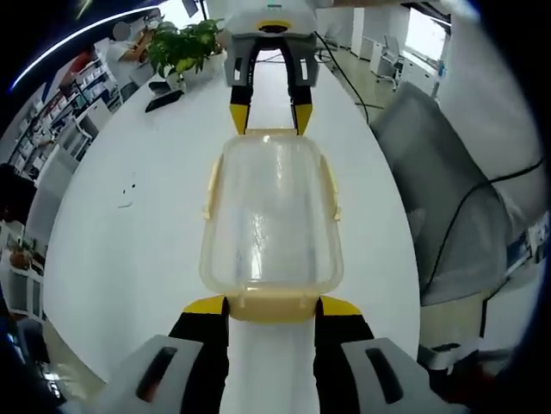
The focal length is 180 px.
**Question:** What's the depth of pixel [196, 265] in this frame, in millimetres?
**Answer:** Approx. 257 millimetres.

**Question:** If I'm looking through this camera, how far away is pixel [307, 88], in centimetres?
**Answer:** Approx. 15.4 centimetres.

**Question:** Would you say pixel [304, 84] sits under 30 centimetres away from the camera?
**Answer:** Yes.

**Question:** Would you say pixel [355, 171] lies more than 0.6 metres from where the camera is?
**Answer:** No.

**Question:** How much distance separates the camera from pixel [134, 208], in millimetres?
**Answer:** Approx. 313 millimetres.

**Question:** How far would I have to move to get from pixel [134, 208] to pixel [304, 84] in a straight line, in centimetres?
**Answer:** Approx. 39.0 centimetres.

